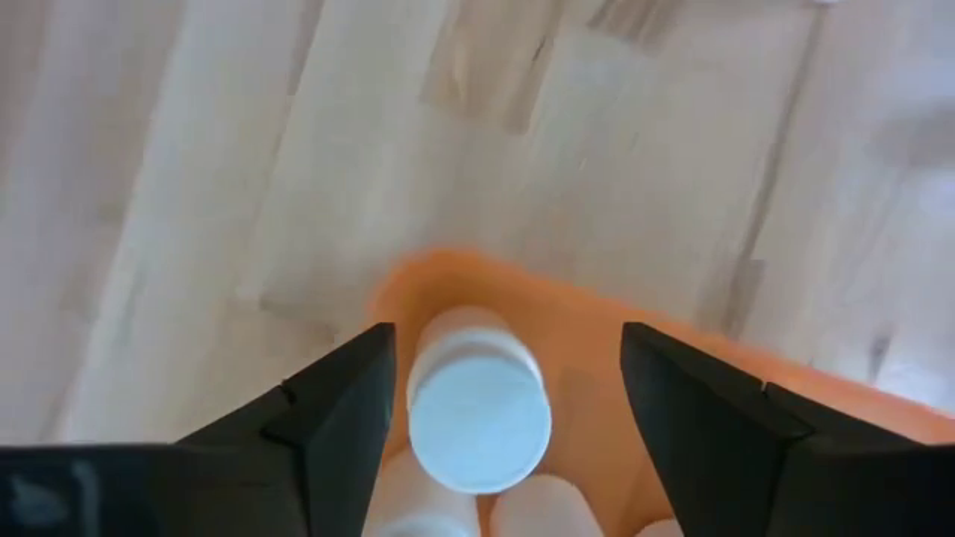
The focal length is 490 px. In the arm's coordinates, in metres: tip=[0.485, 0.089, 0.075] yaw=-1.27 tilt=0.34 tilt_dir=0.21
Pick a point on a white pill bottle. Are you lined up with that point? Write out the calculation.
White pill bottle: at (478, 418)
Spot straight below the gripper: (514, 341)
Gap right in the picture ≈ -0.009 m
Gap up in the picture ≈ -0.018 m
Picture right, in the arm's axes = (cos(yaw), sin(yaw)) = (cos(-1.27), sin(-1.27)) = (0.296, -0.955)
Picture up, in the arm's axes = (-sin(yaw), cos(yaw)) = (0.955, 0.296)
Move = gap right · picture right + gap up · picture up = -0.009 · (0.296, -0.955) + (-0.018) · (0.955, 0.296) = (-0.020, 0.003) m
New position = tip + move = (0.485, 0.089) + (-0.020, 0.003) = (0.465, 0.092) m
Length of the move = √((-0.020)² + 0.003²) = 0.02022 m
Lined up (within 0.02 m)? 0.02022 ≥ 0.02, so no
